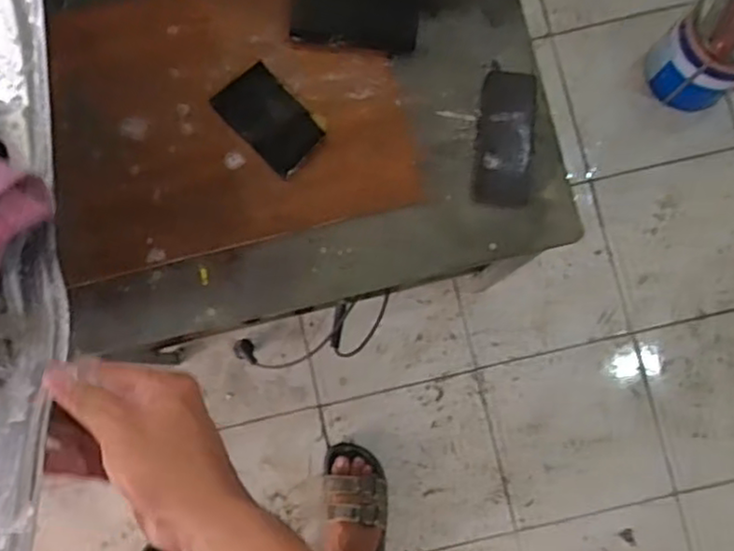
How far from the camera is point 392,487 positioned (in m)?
1.273

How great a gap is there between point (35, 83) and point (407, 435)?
979mm

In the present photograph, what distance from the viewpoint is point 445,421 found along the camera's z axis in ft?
4.221

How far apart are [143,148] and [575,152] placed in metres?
0.886

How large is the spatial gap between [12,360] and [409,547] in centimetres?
97.6

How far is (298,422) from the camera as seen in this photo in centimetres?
129.1

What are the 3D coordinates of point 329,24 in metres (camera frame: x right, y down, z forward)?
(-0.040, -0.263, 0.737)

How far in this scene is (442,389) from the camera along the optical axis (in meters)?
1.290

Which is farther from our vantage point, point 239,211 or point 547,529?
point 547,529

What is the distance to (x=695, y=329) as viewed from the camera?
1283 mm

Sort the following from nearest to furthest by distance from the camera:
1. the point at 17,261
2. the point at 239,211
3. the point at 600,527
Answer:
the point at 17,261, the point at 239,211, the point at 600,527

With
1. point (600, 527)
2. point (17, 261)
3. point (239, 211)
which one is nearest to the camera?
point (17, 261)

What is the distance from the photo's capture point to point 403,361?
1.296 metres

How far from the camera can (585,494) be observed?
1.251 metres

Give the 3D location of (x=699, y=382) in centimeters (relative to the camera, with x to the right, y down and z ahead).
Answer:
(60.9, 19.5, 128.4)

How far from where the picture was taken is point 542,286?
1299 mm

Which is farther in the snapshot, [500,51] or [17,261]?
[500,51]

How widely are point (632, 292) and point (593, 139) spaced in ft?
0.982

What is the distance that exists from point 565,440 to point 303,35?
2.870 feet

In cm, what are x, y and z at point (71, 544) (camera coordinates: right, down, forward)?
(-54.2, 49.4, 128.8)

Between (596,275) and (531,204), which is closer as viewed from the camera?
(531,204)

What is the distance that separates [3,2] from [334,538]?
3.237 ft

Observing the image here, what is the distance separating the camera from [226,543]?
1.260 ft
